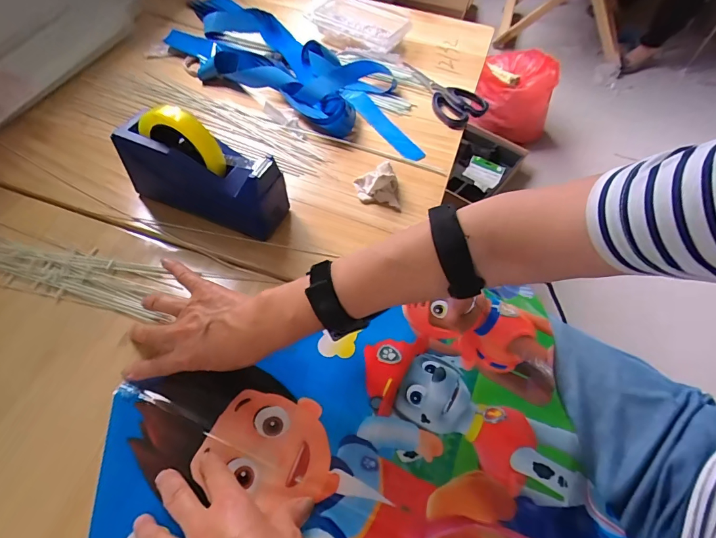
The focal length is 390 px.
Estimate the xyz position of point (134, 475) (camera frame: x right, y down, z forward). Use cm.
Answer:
(-20.2, 18.7, 35.8)

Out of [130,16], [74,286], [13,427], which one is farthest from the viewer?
[130,16]

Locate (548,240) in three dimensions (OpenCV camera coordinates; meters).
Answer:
(0.130, -0.020, 0.270)

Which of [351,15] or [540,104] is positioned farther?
[540,104]

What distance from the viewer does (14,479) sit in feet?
1.159

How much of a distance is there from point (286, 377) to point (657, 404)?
37.3 cm

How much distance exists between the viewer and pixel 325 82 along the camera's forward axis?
0.677m

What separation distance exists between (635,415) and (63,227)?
0.694m

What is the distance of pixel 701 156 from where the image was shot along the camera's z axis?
0.199 meters

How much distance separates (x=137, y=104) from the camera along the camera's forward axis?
0.653m

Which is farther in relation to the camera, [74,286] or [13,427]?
[74,286]

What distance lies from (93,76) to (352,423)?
740 mm

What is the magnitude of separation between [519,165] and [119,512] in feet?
4.314

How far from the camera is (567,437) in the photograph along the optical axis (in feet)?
1.294

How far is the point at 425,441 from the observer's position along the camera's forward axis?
391 millimetres

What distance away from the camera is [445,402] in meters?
0.415

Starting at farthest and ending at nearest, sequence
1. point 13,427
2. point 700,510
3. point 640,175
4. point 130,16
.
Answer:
point 130,16 → point 13,427 → point 700,510 → point 640,175

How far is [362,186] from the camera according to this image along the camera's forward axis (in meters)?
0.578

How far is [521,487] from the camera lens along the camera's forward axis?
368mm

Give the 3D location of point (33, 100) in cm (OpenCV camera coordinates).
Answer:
(-52.1, -27.0, 63.3)

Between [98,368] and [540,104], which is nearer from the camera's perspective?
[98,368]

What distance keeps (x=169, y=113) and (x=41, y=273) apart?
24.2 centimetres

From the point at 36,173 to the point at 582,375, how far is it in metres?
0.745
